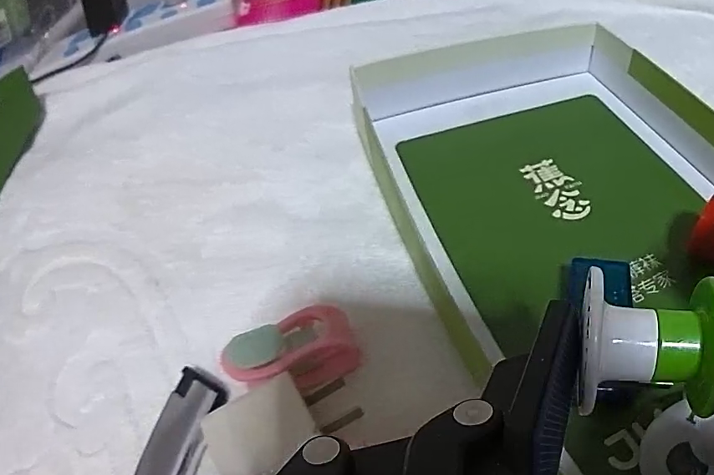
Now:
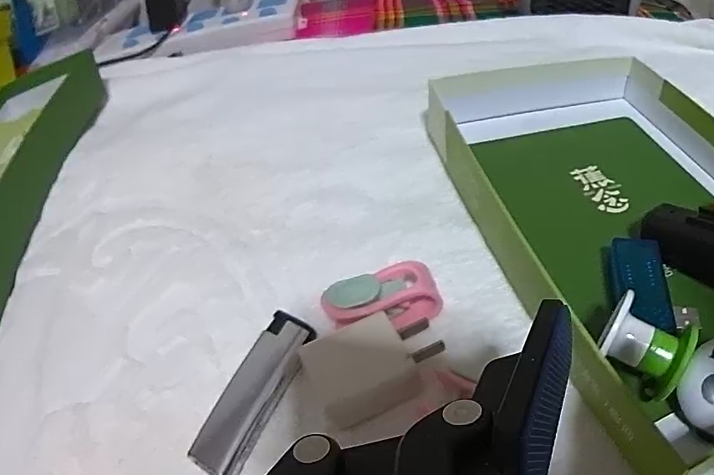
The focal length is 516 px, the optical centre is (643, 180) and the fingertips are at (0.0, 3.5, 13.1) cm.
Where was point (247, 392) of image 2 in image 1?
[162, 463]
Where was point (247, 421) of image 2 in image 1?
out of view
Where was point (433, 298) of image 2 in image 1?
[349, 348]
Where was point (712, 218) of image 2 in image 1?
[690, 223]
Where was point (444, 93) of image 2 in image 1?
[370, 83]
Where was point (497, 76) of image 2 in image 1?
[444, 55]
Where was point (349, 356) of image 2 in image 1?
[257, 426]
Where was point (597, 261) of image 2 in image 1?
[554, 284]
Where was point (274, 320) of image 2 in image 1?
[182, 378]
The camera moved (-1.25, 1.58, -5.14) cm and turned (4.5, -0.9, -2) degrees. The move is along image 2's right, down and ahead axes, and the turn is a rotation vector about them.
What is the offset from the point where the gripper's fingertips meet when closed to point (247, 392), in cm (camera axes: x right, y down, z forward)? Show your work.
In image 1: (162, 463)
Lens distortion: too large to triangulate
Depth by eye ≈ 13.8 cm
Right of the camera ≈ -14.8 cm
Down from the camera ≈ 7.9 cm
Offset = (right, down, depth) - fingertips = (-14.8, 7.9, 13.8) - (0.0, 3.5, 13.1) = (-14.8, 4.4, 0.7) cm
Is that point where the fingertips would close? no
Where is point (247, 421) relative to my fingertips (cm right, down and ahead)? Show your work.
In image 1: out of view, so can't triangulate
Depth by eye ≈ 12.9 cm
Right of the camera ≈ -14.2 cm
Down from the camera ≈ 8.7 cm
Offset = (right, down, depth) - fingertips = (-14.2, 8.7, 12.9) - (0.0, 3.5, 13.1) = (-14.2, 5.2, -0.2) cm
Is that point where the fingertips would close? no
